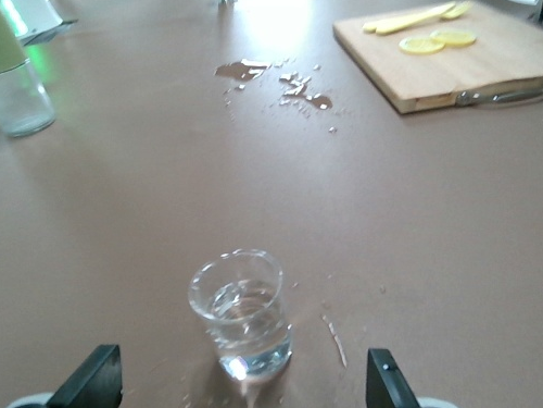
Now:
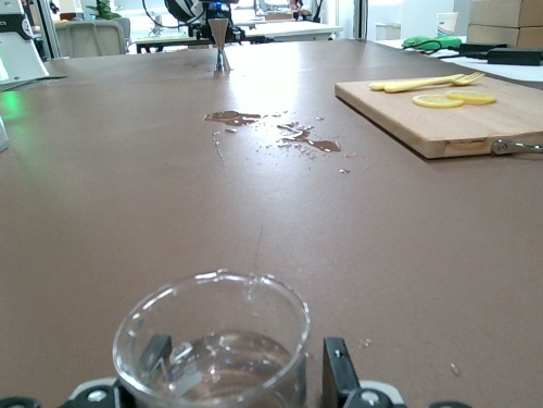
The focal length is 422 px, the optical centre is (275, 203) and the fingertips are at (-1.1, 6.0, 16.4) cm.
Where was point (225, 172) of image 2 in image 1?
[236, 137]
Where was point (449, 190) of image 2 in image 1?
[414, 148]
